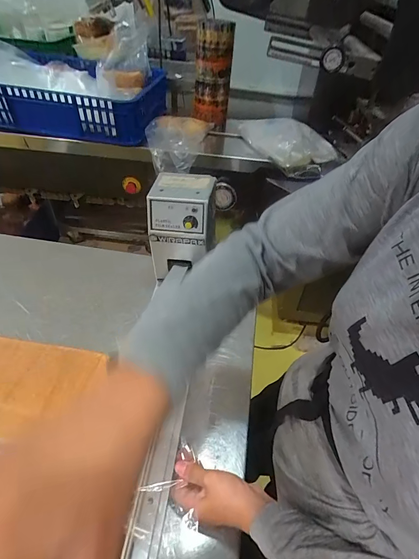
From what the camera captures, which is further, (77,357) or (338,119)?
(338,119)

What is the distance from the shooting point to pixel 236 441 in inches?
18.41

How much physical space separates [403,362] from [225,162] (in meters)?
0.97

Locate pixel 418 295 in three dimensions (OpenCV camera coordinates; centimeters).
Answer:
(13.4, 1.0, 20.7)

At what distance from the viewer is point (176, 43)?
4.345 feet

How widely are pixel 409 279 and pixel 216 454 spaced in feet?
1.17

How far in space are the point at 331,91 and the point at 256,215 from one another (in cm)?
48.9

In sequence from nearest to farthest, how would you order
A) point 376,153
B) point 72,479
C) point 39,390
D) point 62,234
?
point 72,479 < point 376,153 < point 39,390 < point 62,234

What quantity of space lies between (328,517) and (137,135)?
1.15 meters

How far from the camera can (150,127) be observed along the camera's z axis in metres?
1.06

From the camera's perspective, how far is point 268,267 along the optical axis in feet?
0.98

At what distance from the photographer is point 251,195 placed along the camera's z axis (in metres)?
1.21

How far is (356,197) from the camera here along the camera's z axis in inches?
10.14

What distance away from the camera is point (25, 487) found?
143mm

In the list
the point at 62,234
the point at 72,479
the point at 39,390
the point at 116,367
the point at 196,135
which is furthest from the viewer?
the point at 62,234

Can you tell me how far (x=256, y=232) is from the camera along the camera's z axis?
31.3 centimetres

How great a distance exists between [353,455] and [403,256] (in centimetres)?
17.6

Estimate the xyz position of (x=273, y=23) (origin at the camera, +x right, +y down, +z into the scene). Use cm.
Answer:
(19.8, -79.3, 100.2)

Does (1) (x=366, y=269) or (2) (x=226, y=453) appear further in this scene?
(2) (x=226, y=453)

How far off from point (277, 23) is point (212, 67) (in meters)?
0.24

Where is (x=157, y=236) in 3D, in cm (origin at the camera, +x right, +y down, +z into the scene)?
(-9.1, -7.5, 56.1)

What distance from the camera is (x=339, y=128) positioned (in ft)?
3.84

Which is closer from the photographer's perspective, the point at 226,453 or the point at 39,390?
the point at 39,390
